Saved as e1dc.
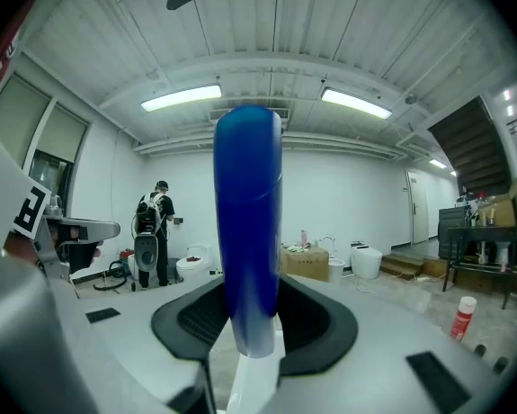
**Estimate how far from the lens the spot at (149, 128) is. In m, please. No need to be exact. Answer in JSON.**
{"result_m": 2.1}

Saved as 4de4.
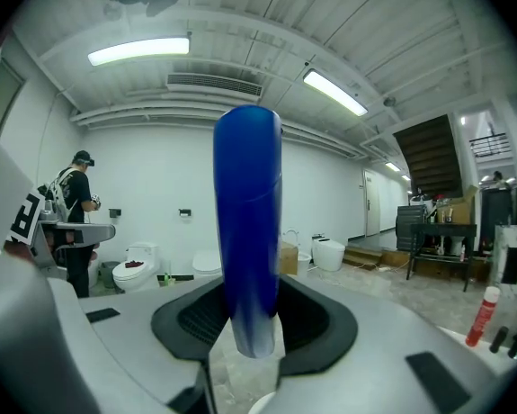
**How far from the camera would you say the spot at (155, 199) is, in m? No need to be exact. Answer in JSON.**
{"result_m": 1.7}

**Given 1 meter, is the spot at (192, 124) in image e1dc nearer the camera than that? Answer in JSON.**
{"result": false}

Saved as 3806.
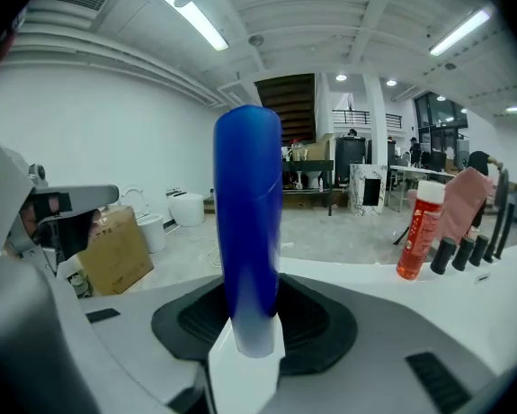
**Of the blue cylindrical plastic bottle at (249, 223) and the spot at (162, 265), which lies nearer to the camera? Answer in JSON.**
{"result": "blue cylindrical plastic bottle at (249, 223)"}

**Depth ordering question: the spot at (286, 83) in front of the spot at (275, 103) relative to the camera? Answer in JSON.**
{"result": true}

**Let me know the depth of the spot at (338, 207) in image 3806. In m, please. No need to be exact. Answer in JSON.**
{"result_m": 2.4}

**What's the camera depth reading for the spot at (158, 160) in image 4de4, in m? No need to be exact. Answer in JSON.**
{"result_m": 1.8}

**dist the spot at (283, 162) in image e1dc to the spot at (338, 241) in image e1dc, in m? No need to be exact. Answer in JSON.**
{"result_m": 1.9}

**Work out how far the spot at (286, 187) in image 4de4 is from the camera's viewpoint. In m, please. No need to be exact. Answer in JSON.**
{"result_m": 2.5}

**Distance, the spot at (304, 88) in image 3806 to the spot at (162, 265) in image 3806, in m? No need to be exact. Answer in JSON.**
{"result_m": 4.1}

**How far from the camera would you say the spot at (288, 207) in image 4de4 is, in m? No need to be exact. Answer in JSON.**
{"result_m": 2.5}

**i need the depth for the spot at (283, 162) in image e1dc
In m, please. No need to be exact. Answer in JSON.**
{"result_m": 2.6}

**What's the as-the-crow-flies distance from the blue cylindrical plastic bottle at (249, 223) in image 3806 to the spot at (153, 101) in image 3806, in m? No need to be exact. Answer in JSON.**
{"result_m": 2.9}

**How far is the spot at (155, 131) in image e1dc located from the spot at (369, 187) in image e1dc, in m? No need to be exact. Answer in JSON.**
{"result_m": 4.8}

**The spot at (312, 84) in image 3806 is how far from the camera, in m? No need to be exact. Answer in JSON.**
{"result_m": 2.3}

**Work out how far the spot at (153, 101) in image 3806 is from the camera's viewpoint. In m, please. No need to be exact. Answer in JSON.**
{"result_m": 1.5}

